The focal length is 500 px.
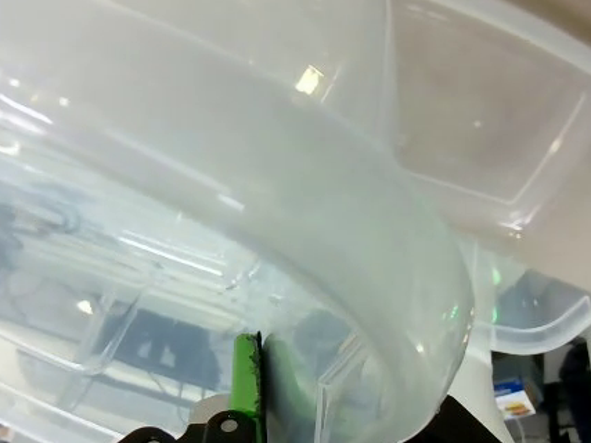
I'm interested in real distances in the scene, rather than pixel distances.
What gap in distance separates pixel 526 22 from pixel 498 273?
0.231m

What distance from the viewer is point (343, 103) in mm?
323

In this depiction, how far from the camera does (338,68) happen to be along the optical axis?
12.21 inches

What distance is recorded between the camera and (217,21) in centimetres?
29.8

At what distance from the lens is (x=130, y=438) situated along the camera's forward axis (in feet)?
0.330

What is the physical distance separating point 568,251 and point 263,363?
35.4cm

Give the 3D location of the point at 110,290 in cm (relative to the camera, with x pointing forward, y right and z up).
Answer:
(22.2, -8.7, -3.2)

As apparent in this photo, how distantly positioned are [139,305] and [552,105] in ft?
0.935

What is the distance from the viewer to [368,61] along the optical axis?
12.01 inches

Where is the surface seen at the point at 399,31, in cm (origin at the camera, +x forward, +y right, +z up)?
(28.9, 6.4, 11.7)

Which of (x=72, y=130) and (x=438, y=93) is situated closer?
(x=72, y=130)

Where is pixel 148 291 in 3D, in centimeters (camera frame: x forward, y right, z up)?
(22.6, -6.8, -3.2)

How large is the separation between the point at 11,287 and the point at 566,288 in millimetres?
442

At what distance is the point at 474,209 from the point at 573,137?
0.098 meters

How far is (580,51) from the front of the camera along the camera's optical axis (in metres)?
0.273

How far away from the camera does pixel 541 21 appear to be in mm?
266

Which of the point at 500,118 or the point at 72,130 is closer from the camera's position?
the point at 72,130

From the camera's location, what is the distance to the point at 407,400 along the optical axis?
0.308ft

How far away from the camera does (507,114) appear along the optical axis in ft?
1.034

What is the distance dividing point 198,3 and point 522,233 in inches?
11.92
